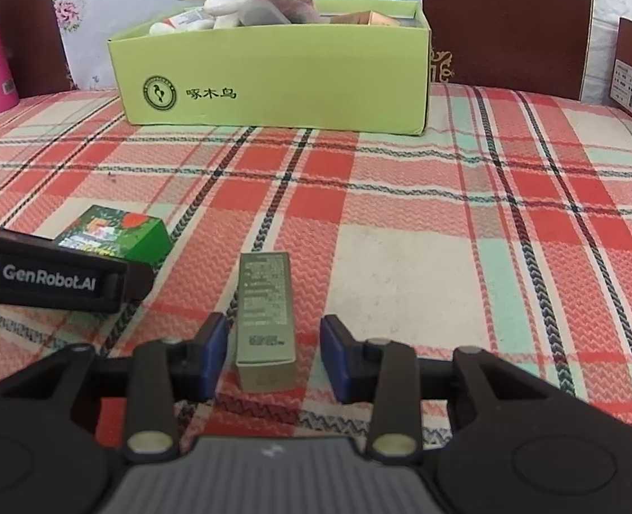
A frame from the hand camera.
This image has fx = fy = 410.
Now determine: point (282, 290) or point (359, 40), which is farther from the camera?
Point (359, 40).
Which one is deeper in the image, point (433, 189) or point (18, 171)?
Point (18, 171).
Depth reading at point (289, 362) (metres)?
Around 0.15 m.
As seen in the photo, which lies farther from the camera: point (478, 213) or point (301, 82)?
Point (301, 82).
